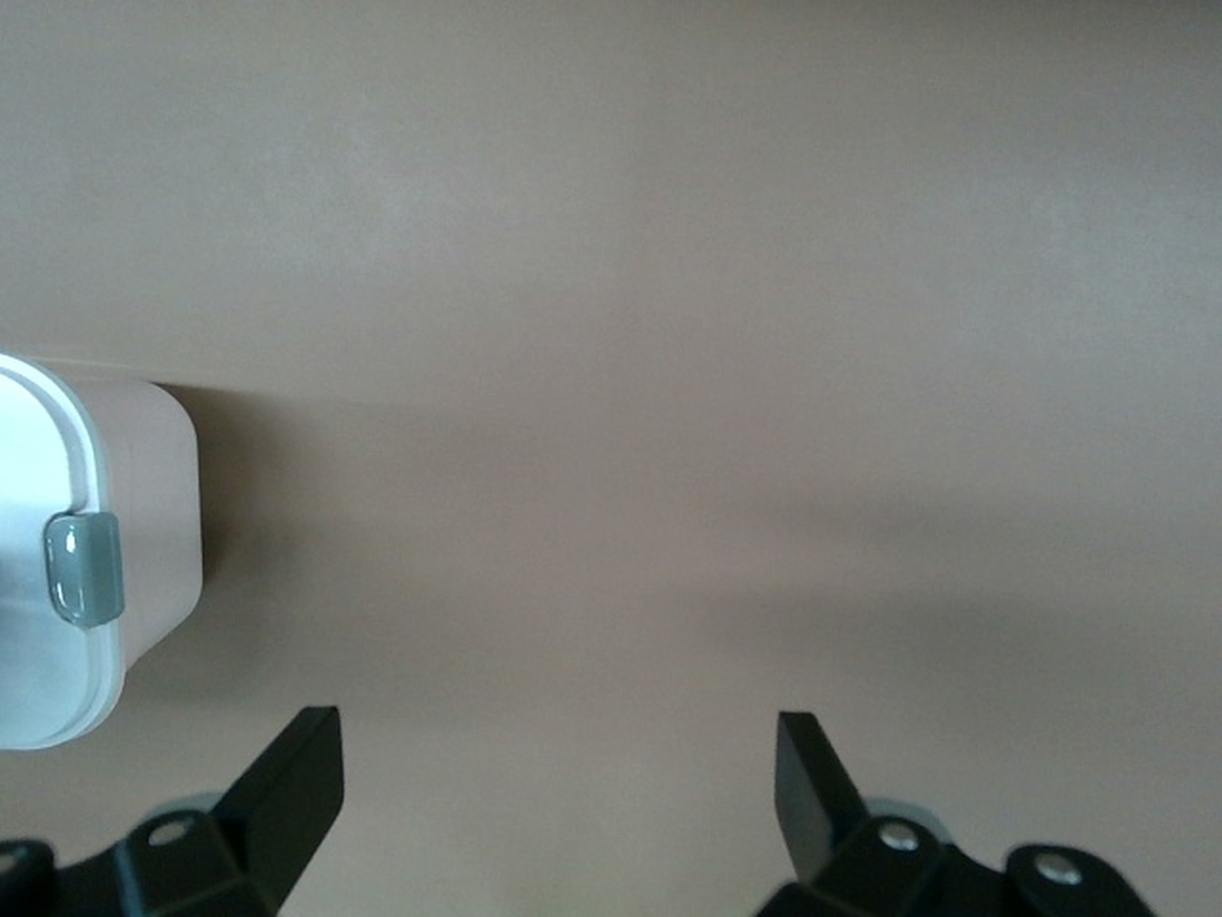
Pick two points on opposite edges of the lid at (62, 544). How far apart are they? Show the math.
Physical size: about 21.0 cm
Edges: (62, 381), (62, 740)
Size in the image = 740 - 381 = 359 px
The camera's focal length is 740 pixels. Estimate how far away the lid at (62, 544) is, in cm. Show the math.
Distance = focal length * physical size / size in the image = 740 * 21.0 / 359 = 43.3 cm
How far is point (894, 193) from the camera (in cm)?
50.7
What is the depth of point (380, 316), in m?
0.538
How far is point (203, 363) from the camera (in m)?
0.550
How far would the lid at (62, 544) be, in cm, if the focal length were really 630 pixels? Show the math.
Distance = focal length * physical size / size in the image = 630 * 21.0 / 359 = 36.9 cm
